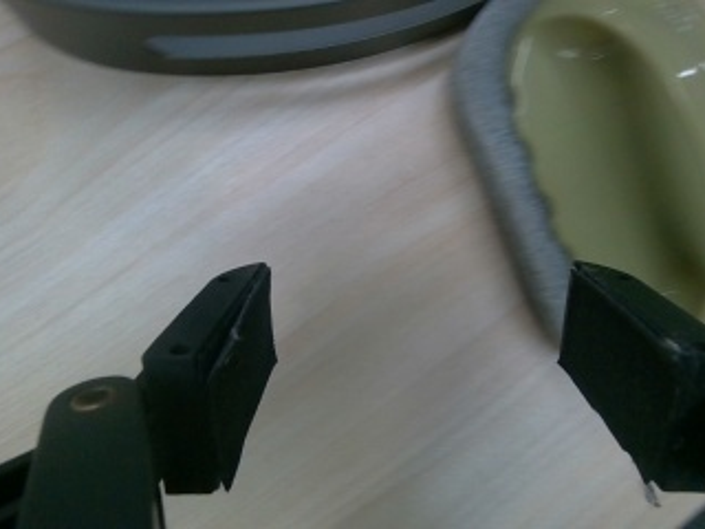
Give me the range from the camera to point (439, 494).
16.4 cm
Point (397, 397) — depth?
16.1 cm
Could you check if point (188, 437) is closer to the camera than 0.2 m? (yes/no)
yes
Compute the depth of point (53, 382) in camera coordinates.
14.8 cm
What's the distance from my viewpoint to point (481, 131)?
14.5 cm
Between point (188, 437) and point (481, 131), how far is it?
11.8 cm
